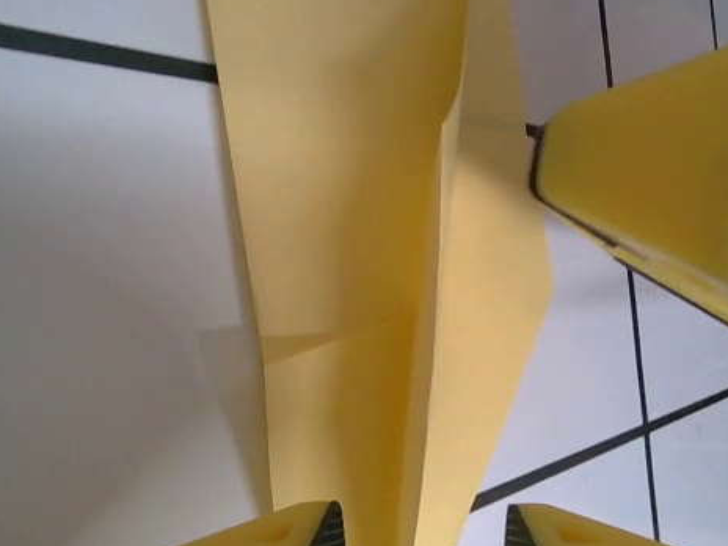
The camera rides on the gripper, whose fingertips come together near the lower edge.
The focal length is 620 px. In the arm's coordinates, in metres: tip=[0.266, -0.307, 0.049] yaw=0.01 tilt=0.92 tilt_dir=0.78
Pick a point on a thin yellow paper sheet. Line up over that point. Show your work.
Thin yellow paper sheet: at (393, 226)
Going straight down, the gripper lands at: (283, 495)
Offset right in the image ~ 0.027 m
Offset up in the image ~ 0.059 m
Image right, in the arm's axes = (cos(yaw), sin(yaw)) = (cos(0.01), sin(0.01)) = (1.000, 0.010)
Image up, in the arm's axes = (-sin(yaw), cos(yaw)) = (-0.010, 1.000)
Move = offset right * image right + offset up * image up = 0.027 * (1.000, 0.010) + 0.059 * (-0.010, 1.000) = (0.026, 0.059) m
Goal = tip + move = (0.266, -0.307) + (0.026, 0.059) = (0.292, -0.248) m
Length of the move = sqrt(0.026**2 + 0.059**2) = 0.064 m
Lined up to begin with (within 0.02 m)? 0.064 >= 0.02, so no
